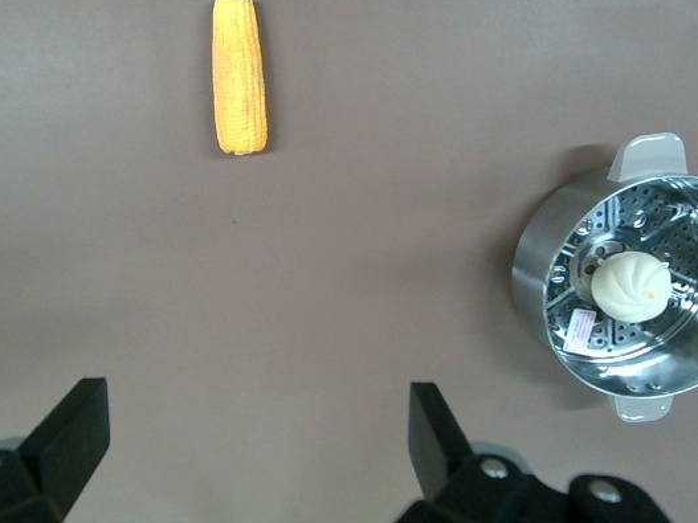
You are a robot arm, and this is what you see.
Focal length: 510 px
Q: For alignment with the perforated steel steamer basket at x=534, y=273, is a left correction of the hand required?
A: No
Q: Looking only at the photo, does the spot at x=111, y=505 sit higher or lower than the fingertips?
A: Lower
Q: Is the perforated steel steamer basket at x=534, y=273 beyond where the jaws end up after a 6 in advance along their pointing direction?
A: Yes
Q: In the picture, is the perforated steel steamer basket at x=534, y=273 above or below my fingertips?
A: Above
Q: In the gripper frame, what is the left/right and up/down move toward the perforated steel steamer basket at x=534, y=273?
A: 10.3 in right; 2.0 in down
